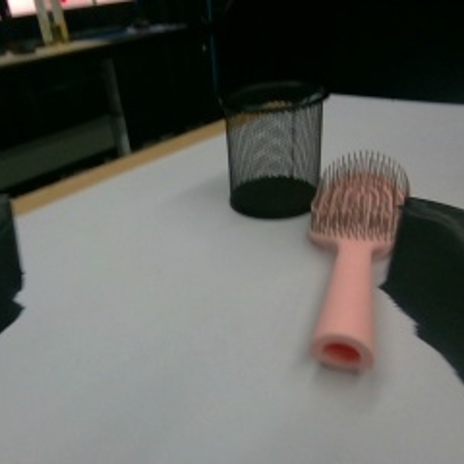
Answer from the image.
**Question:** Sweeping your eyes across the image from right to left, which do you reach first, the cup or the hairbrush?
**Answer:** the hairbrush

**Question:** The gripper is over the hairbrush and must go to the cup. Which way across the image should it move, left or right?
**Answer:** left

